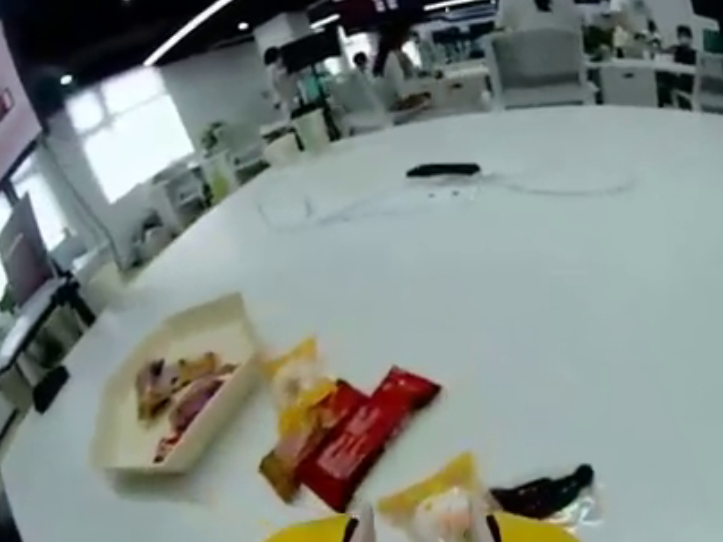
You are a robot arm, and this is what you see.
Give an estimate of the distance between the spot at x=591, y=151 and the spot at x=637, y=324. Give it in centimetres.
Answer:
Around 40.1 centimetres.
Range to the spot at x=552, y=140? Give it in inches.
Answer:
Roughly 22.4 inches.
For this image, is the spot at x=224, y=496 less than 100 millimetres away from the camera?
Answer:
No
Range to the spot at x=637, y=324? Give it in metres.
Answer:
0.200 metres, roughly.
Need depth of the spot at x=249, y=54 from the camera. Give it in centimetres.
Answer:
Somewhere near 562.1 centimetres.
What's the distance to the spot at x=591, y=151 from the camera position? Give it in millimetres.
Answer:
488 millimetres from the camera.
